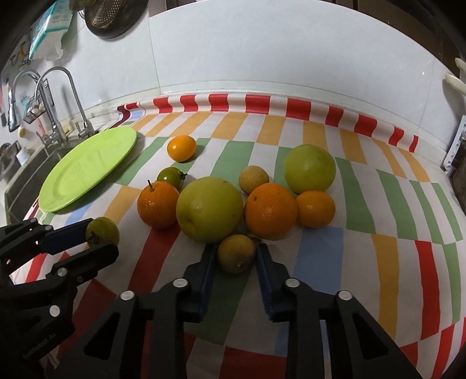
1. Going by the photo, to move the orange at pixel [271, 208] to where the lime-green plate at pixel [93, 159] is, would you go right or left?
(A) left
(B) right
A
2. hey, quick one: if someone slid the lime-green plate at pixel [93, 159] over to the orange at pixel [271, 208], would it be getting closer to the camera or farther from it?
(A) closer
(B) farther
A
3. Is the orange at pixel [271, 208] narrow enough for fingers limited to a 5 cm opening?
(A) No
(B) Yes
B
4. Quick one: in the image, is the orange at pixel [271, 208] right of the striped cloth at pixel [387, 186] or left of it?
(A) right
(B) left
B
